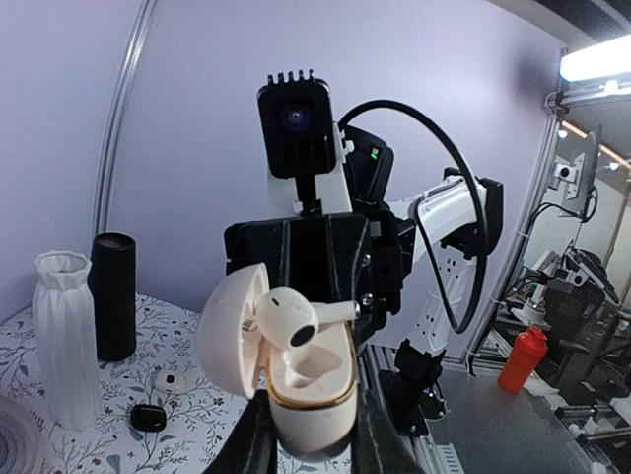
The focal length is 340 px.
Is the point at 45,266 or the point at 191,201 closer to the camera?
the point at 45,266

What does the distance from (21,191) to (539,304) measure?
1711mm

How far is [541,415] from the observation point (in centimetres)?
61.1

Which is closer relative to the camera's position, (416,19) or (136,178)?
(416,19)

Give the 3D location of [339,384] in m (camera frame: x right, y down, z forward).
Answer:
(0.006, 0.034, 0.071)

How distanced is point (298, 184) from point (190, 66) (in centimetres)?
66.2

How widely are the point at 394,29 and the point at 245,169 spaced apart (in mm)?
463

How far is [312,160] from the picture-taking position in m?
0.167

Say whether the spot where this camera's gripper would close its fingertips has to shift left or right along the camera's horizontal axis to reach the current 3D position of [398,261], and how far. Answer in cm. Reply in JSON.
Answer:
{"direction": "right", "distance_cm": 4.9}

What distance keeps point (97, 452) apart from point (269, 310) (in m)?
0.440

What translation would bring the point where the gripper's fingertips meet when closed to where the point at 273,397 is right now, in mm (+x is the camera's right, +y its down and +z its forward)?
(-9, -15, -24)

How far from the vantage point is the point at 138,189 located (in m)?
0.738

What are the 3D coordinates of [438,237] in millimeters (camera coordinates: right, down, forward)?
(150, 5, 383)

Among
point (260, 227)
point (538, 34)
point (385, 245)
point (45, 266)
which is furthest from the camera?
point (538, 34)

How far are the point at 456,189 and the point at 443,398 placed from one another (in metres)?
0.484

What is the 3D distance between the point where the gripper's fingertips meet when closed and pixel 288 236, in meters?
0.084

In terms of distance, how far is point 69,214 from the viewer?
2.042ft

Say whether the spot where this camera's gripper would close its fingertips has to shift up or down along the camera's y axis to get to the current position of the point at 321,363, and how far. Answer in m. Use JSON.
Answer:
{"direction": "up", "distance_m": 0.019}

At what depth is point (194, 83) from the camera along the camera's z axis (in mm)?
681

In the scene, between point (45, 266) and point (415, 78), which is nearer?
point (45, 266)

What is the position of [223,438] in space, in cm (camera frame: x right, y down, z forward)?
(-13.1, 30.1, 41.8)

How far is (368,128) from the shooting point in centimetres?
69.8

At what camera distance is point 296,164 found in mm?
167

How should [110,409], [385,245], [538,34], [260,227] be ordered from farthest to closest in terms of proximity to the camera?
1. [538,34]
2. [110,409]
3. [385,245]
4. [260,227]

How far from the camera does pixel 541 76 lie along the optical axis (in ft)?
2.120

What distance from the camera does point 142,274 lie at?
2.579 ft

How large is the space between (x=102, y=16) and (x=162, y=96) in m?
0.242
